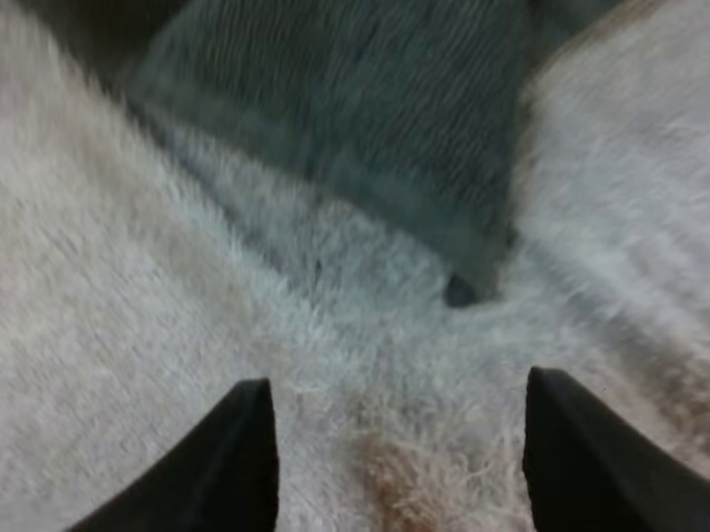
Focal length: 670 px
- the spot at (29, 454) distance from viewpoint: 182 mm
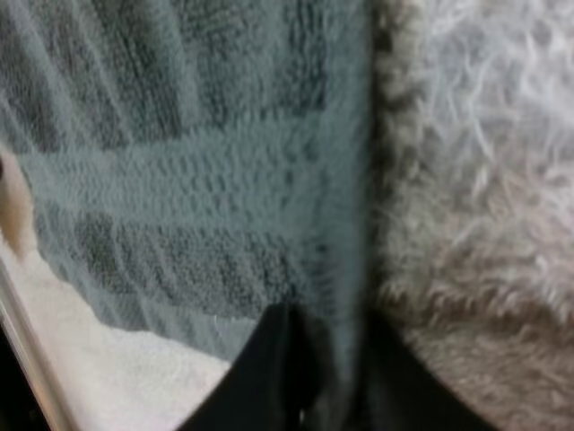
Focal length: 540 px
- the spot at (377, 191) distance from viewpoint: 109 mm
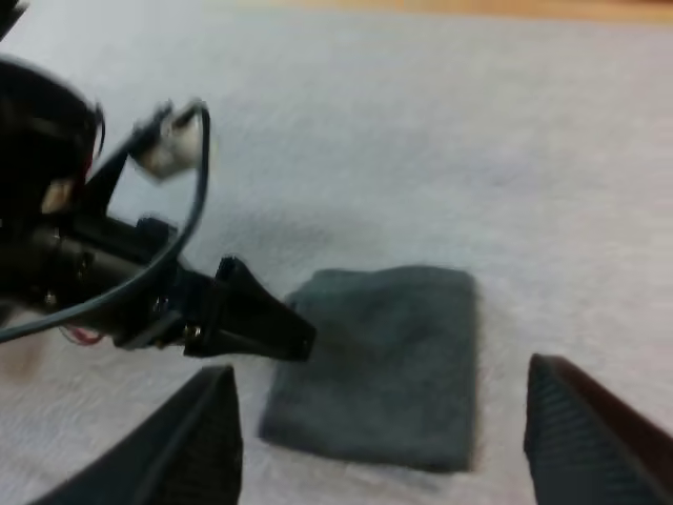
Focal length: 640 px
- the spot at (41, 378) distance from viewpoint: 522 mm
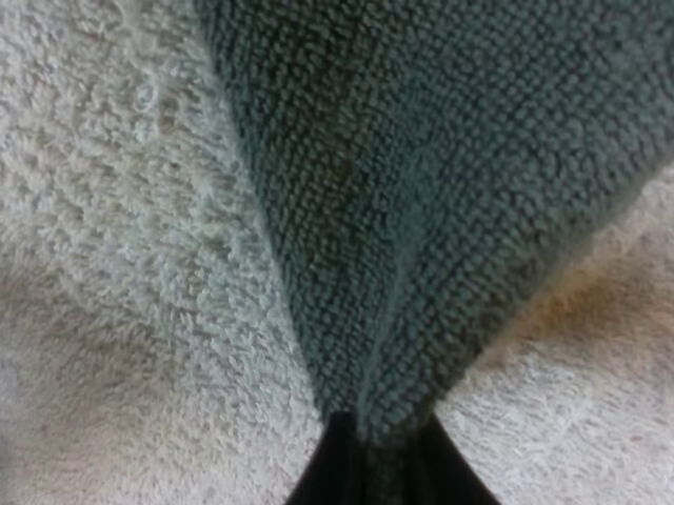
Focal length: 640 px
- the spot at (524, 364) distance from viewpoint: 120 mm
